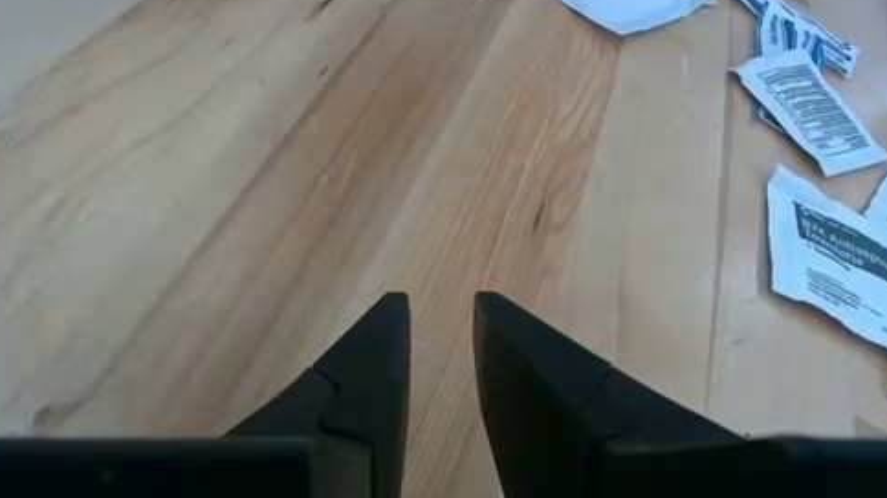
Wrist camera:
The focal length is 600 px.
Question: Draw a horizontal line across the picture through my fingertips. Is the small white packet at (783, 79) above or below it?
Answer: Above.

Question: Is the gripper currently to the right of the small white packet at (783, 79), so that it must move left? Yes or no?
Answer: No.

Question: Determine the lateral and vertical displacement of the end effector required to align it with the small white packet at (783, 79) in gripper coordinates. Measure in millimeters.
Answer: 152 millimetres right, 27 millimetres up.

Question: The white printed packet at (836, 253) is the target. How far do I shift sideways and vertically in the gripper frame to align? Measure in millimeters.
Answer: 135 millimetres right, 20 millimetres down.

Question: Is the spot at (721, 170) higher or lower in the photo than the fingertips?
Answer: Higher.

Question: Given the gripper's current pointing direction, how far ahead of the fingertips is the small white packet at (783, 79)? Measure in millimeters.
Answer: 153 millimetres.

